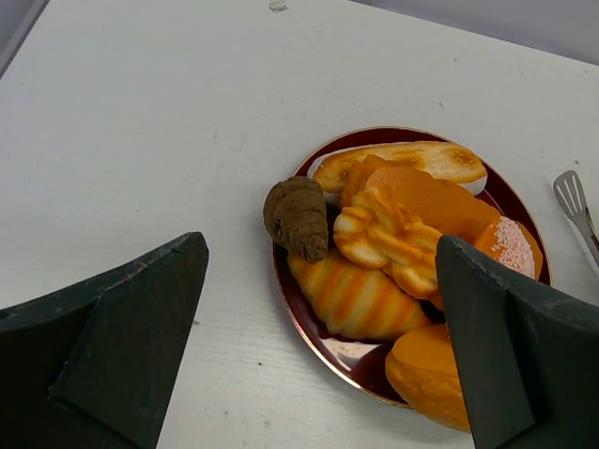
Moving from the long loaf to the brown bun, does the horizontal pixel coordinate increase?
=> No.
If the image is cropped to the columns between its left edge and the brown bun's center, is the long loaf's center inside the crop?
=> No.
